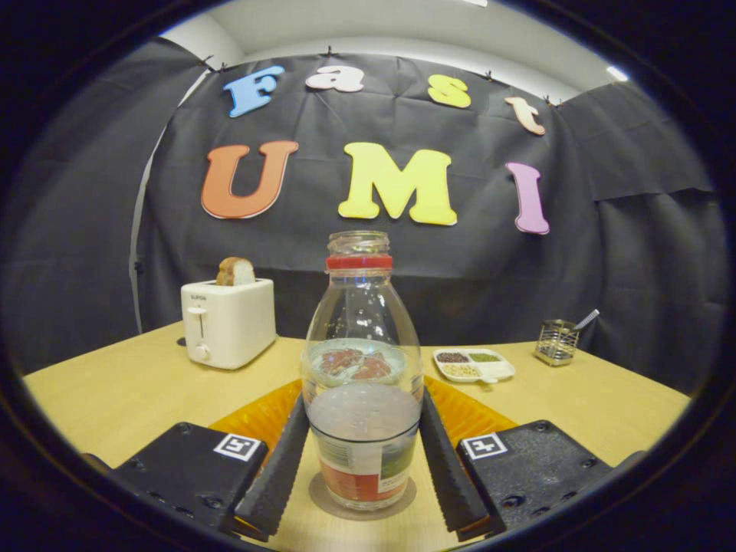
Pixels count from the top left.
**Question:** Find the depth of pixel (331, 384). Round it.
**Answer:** It's roughly 0.10 meters from the lens.

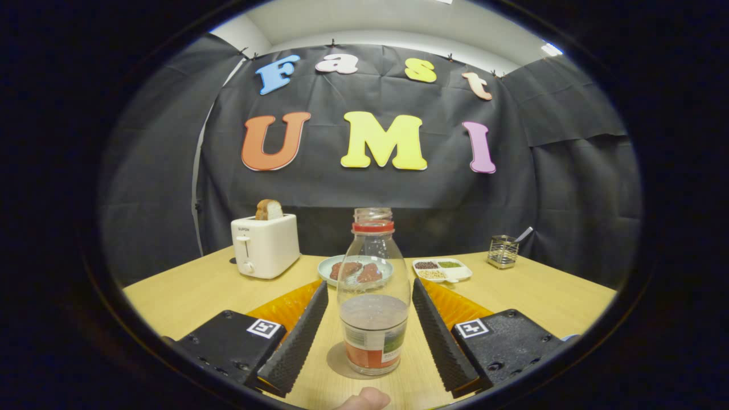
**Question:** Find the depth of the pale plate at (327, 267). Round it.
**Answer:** It's roughly 0.46 meters from the lens.

